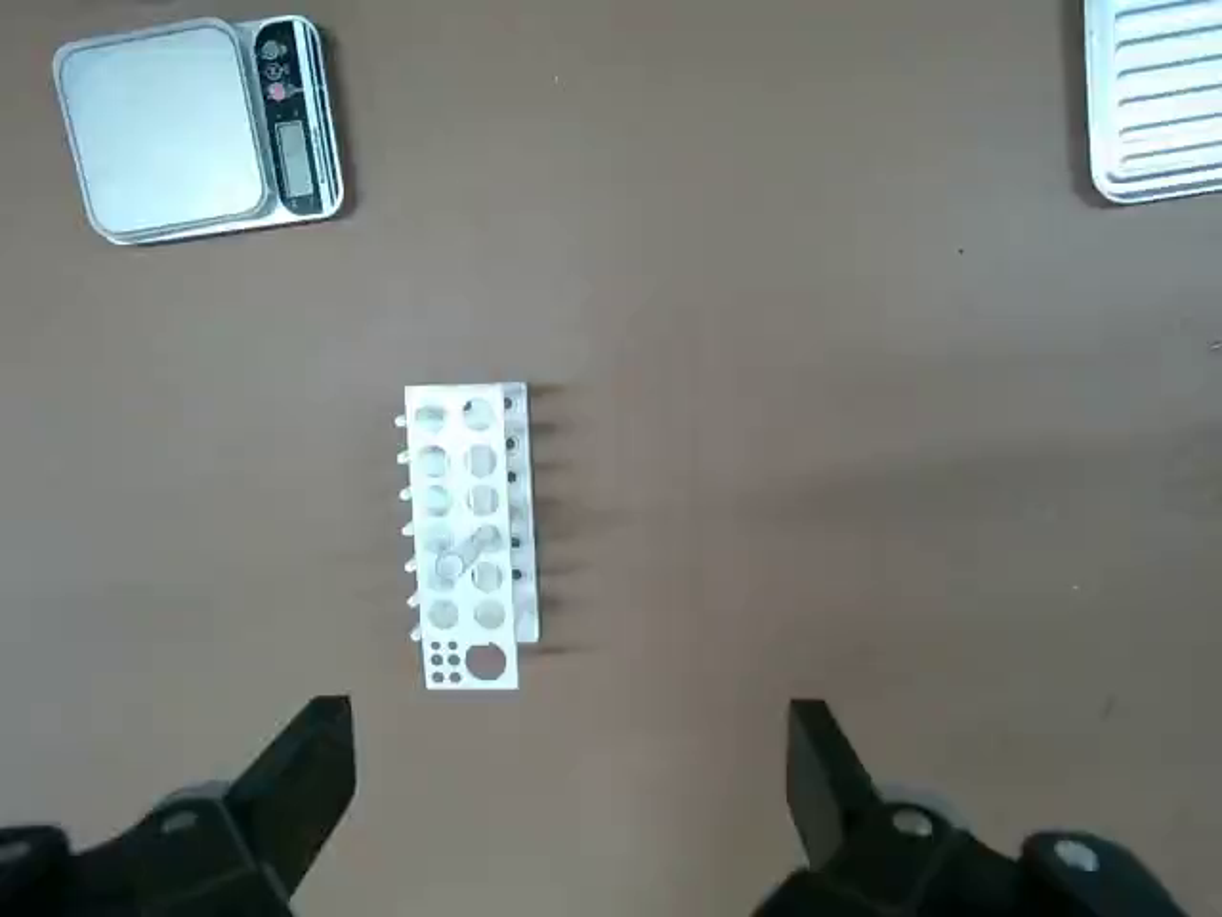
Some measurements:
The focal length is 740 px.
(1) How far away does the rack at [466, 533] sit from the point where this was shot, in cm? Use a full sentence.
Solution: From where the picture was taken, the rack at [466, 533] is about 53.4 centimeters away.
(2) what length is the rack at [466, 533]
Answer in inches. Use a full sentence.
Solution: Taking its longest dimension, the rack at [466, 533] measures about 8.8 inches.
